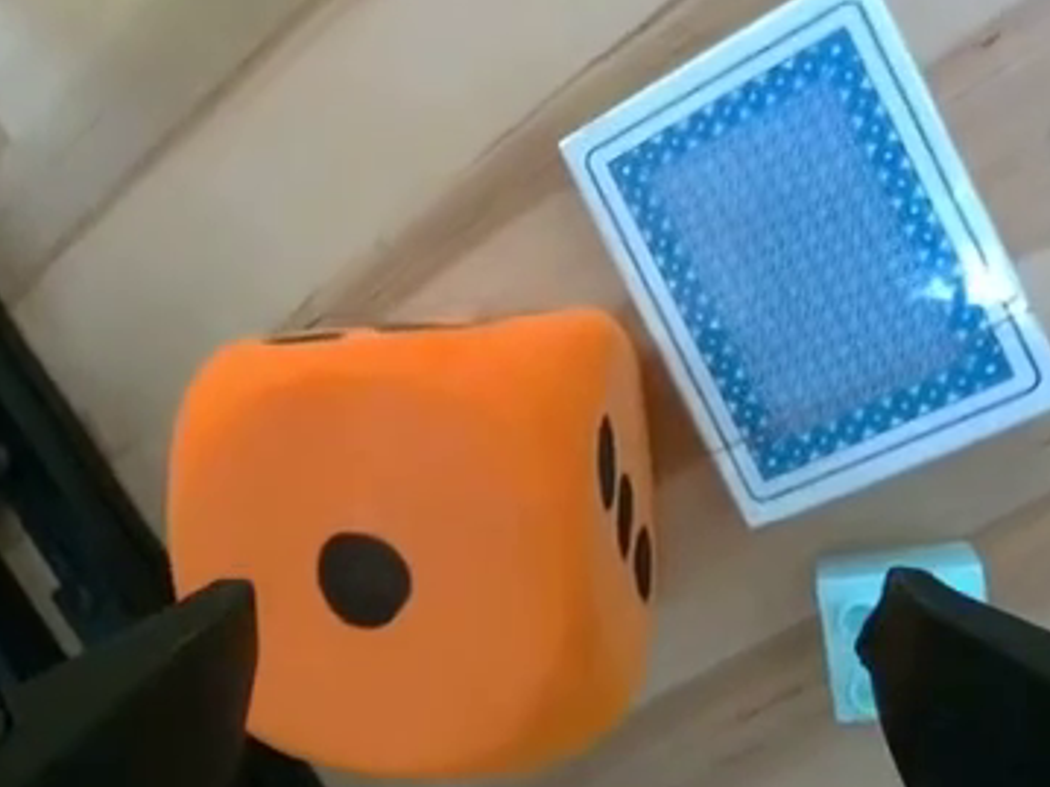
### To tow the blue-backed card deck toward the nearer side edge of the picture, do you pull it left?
No

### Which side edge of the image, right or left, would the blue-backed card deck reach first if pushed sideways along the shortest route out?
Right

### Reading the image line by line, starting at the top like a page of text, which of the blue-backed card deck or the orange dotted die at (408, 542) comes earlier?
The blue-backed card deck

